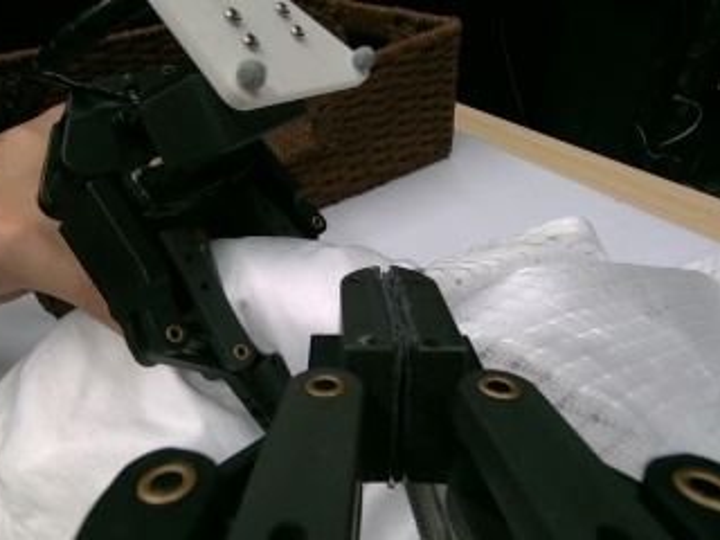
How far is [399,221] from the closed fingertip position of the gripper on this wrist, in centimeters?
29.7

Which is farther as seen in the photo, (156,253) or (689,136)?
(689,136)

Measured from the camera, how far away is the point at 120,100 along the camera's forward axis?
14.1 cm

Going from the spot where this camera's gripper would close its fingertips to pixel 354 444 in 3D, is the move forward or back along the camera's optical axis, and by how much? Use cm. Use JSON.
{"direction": "back", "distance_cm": 5.4}

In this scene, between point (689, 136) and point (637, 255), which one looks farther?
point (689, 136)

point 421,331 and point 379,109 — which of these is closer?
point 421,331

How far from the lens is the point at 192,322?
0.150 m

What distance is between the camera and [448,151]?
1.567ft

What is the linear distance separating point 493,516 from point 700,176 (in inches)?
71.26

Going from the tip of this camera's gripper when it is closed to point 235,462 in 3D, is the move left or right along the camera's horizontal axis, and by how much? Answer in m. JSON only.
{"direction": "left", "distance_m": 0.020}

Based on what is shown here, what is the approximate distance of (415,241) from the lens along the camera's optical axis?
38.0cm

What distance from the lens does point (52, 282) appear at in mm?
156

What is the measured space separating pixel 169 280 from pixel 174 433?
54 millimetres

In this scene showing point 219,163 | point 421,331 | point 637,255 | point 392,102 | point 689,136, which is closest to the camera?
point 421,331

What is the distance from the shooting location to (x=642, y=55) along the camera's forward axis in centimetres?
134.8

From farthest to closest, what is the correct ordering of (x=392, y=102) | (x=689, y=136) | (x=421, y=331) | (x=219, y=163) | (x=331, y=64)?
(x=689, y=136), (x=392, y=102), (x=219, y=163), (x=331, y=64), (x=421, y=331)

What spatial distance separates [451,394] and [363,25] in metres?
0.511

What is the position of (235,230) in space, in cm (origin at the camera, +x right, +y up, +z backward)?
(-4.7, 1.5, -18.1)

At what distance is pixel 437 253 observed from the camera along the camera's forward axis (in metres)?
0.366

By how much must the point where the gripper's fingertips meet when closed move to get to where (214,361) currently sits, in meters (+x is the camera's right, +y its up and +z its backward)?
(-0.049, -0.022, -0.039)

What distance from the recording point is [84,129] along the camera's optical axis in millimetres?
135

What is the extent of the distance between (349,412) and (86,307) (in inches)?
5.11

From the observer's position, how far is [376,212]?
416 mm

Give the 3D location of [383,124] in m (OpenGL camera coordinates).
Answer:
(0.020, 0.123, -0.416)

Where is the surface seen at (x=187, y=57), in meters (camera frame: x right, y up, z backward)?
(-0.182, 0.224, -0.505)

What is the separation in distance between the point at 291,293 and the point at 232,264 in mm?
23

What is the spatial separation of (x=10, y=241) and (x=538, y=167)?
42.0cm
